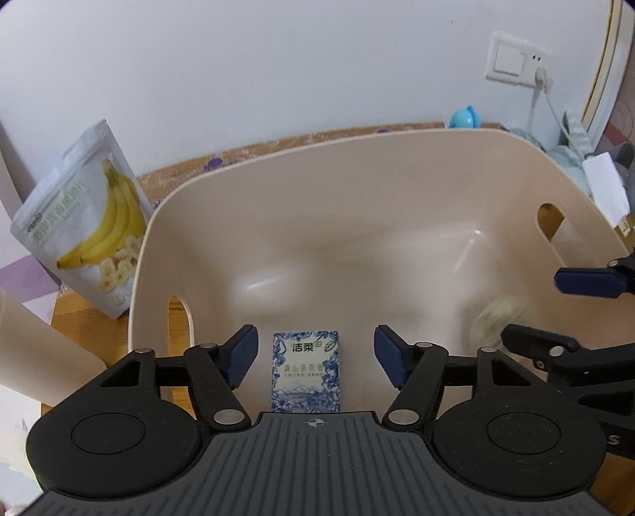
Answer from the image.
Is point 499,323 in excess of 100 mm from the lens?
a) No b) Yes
b
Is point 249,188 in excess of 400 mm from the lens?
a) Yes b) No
b
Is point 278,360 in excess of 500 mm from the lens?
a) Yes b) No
b
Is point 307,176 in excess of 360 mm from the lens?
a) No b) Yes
a
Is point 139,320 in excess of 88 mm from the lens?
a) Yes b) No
a
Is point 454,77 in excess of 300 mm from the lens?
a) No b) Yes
b
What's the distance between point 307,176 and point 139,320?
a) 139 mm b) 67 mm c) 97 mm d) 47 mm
a
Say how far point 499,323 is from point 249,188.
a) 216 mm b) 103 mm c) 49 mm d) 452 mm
a
